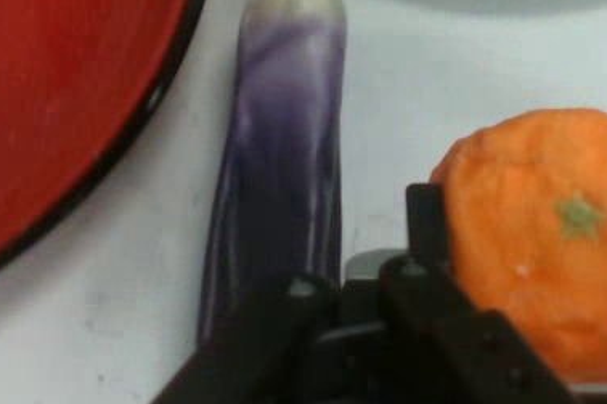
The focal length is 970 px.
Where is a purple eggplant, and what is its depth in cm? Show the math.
Position in the image: (277, 193)
Edge pixels: (230, 126), (337, 136)
Size in pixels = sqrt((337 - 230)^2 + (136 - 126)^2) = 107 px
Actual size: about 2.8 cm
Distance from the camera = focal length * actual size / size in pixels = 970 * 2.8 / 107 = 25.4 cm
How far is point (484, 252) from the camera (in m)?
0.162
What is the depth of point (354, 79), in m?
0.284
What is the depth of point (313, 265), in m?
0.241
